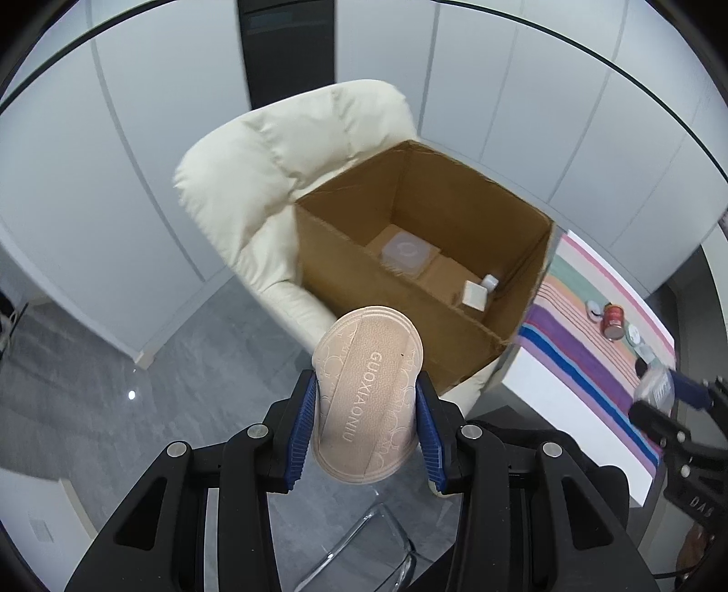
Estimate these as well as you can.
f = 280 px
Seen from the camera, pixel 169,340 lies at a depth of 91.3 centimeters.
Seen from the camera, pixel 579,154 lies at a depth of 96.2 centimeters.
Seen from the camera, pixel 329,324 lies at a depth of 38.3 centimeters.
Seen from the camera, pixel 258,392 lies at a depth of 84.8 centimeters.
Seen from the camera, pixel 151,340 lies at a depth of 83.5 centimeters.
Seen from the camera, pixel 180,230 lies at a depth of 72.8 centimeters.
